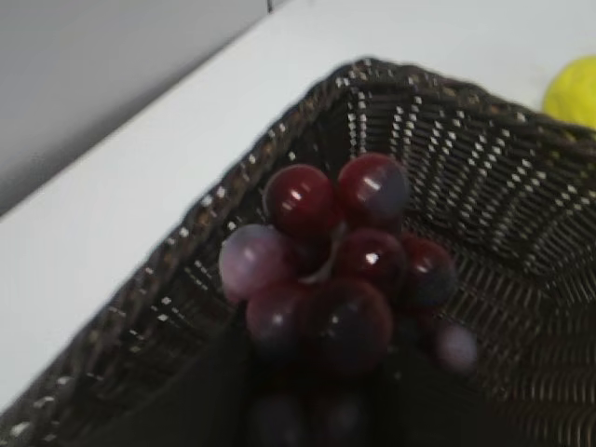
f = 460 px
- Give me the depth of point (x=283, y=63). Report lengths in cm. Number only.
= 38.1
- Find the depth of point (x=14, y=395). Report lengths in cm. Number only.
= 26.3
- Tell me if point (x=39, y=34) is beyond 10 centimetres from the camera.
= yes
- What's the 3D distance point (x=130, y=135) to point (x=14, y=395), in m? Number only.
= 0.189
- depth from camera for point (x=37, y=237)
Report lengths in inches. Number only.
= 12.3
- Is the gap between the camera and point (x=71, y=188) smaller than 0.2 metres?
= no
